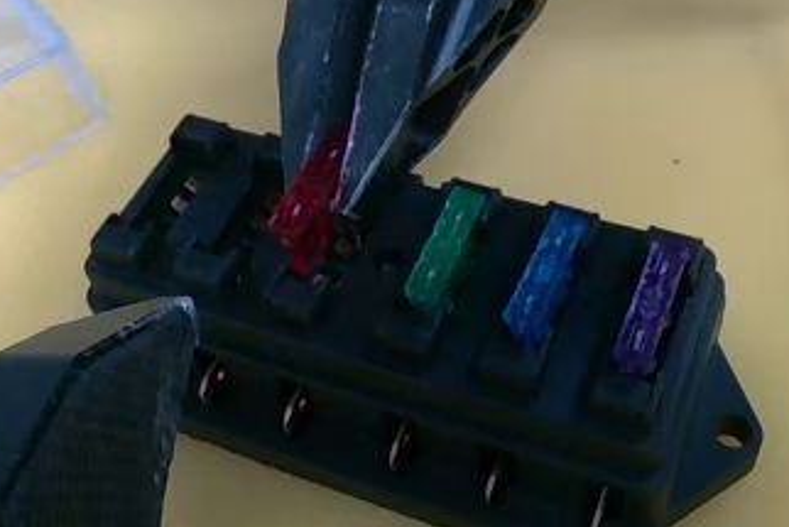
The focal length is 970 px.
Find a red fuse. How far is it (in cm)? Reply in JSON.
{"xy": [302, 216], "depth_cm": 12.7}
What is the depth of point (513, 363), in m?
0.12
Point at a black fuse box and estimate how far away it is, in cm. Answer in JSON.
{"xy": [564, 462], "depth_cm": 12.5}
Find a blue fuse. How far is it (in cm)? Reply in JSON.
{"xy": [532, 310], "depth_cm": 12.5}
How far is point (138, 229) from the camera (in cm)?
14.5
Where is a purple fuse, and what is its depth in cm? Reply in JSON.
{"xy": [635, 354], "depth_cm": 12.2}
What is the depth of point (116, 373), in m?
0.08
